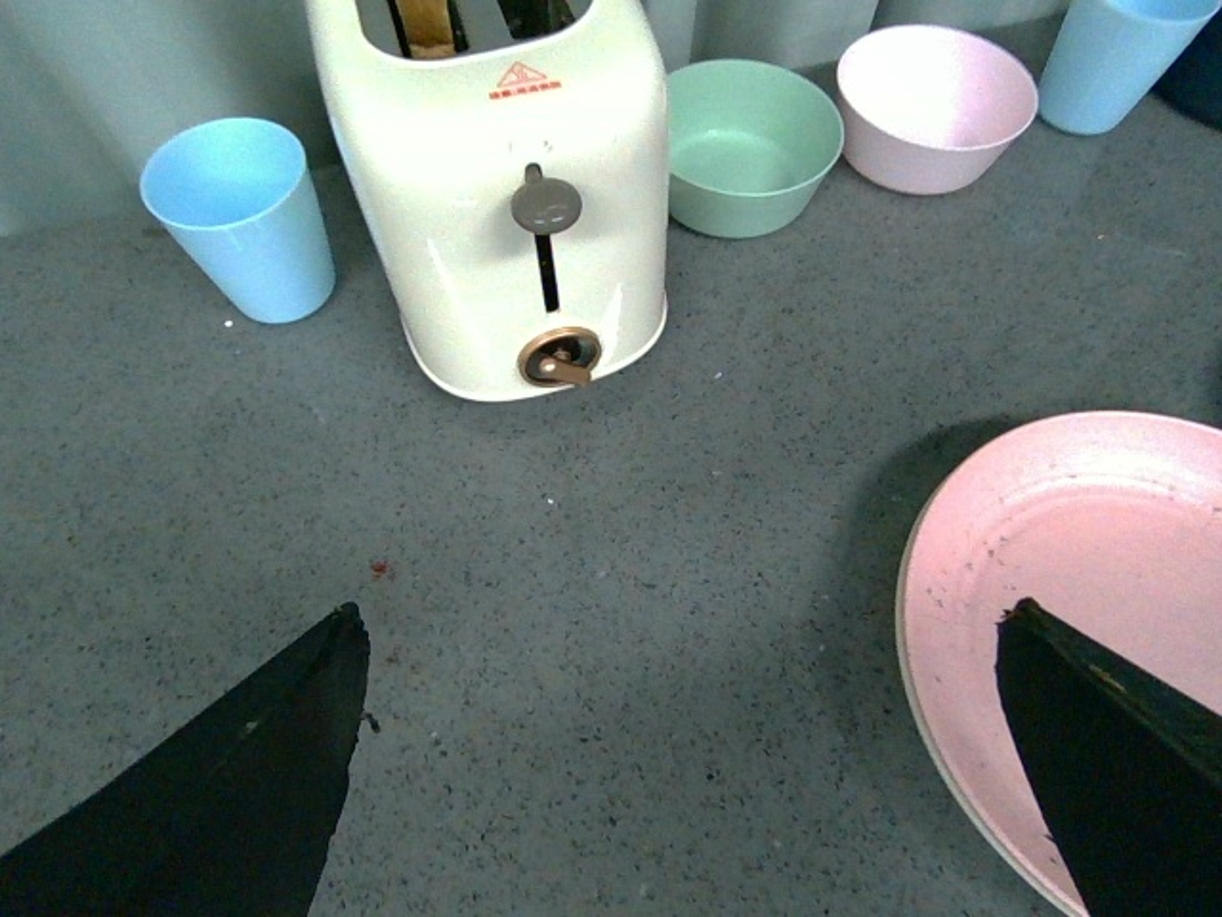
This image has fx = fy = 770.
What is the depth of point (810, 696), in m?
0.322
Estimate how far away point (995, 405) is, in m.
0.397
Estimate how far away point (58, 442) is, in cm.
38.9
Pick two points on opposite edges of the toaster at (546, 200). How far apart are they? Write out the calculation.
True size ≈ 12.4 cm
Opposite edges: (358, 200), (667, 200)
Apparent size = 667 - 358 = 309 px
